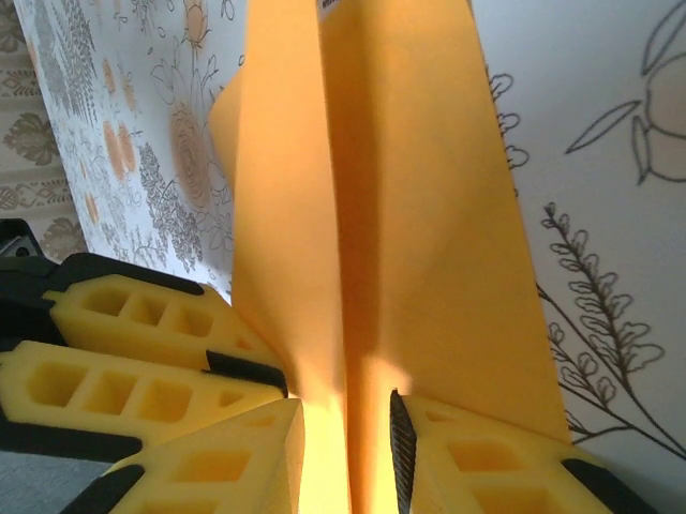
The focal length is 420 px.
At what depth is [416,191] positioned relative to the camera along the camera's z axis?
78mm

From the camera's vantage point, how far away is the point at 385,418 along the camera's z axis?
0.104m

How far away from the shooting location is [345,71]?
0.275ft

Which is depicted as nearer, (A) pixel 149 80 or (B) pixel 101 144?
(A) pixel 149 80

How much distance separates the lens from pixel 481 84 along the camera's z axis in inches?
2.44

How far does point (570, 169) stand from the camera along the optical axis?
0.182 feet

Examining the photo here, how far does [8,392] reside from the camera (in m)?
0.084

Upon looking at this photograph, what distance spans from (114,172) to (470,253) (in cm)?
29.9

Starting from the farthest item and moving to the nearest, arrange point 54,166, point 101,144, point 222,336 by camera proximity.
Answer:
point 54,166 → point 101,144 → point 222,336

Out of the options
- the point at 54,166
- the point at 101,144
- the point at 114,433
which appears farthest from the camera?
the point at 54,166

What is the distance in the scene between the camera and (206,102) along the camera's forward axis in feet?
0.462

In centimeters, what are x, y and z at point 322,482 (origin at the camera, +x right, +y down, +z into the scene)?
(-0.7, 6.4, 11.8)

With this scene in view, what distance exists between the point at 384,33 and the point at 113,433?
9.4 centimetres

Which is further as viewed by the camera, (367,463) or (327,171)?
(367,463)

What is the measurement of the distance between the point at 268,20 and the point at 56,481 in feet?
0.343

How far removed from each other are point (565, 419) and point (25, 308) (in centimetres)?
12.0

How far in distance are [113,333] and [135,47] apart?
14.3 centimetres

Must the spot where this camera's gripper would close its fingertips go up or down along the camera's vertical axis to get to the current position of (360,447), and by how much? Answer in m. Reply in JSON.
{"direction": "down", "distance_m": 0.018}

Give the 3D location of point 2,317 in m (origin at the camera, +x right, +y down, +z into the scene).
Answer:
(-0.085, 0.015, 0.102)

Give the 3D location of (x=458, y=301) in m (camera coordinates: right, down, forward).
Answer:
(0.021, 0.008, 0.077)

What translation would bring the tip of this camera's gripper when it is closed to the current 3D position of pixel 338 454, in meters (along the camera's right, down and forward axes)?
(-0.003, 0.017, 0.017)

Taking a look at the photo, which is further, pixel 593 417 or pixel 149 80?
pixel 149 80

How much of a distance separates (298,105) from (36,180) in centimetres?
63.1

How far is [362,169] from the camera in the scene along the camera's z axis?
0.088 m

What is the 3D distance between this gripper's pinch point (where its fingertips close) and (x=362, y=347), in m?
0.017

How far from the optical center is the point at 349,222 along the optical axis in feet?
0.314

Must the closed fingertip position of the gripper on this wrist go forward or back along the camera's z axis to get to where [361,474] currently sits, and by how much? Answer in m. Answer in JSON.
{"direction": "forward", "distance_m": 0.026}
